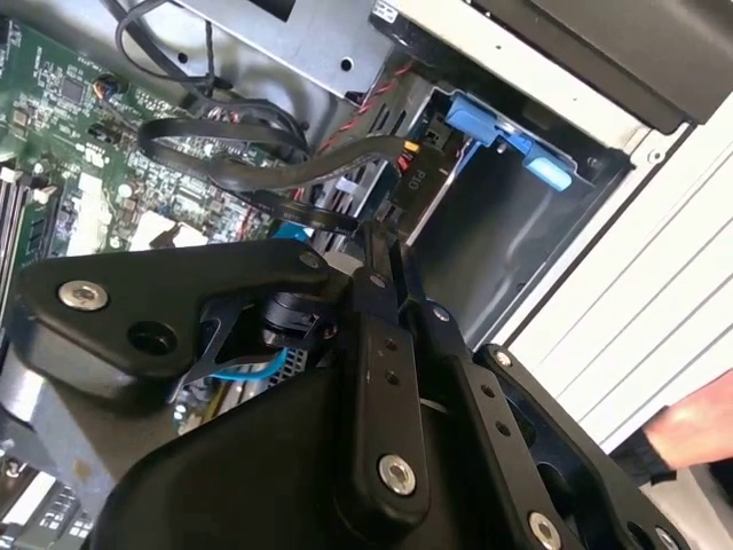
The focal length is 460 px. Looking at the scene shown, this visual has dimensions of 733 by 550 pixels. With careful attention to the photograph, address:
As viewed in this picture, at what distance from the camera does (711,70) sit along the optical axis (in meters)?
0.127

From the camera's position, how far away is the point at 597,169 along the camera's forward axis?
154 mm

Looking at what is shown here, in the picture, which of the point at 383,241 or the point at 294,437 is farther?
the point at 383,241

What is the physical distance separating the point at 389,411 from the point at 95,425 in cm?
4.5

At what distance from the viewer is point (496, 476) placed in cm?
7.3

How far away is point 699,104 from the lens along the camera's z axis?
13.1 cm

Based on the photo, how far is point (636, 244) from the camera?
13.04 inches

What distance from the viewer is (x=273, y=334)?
0.366 feet

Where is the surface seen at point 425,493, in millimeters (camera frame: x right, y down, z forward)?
(9, 32, 66)

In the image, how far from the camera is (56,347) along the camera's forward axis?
0.216 ft

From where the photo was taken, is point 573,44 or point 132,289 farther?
point 573,44

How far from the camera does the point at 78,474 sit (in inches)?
2.59

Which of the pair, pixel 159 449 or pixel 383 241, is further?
pixel 383 241

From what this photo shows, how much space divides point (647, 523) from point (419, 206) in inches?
4.54

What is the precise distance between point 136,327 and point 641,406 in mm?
460

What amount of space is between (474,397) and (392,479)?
0.031 metres

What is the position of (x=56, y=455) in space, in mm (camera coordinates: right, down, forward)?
(-47, 28, 69)
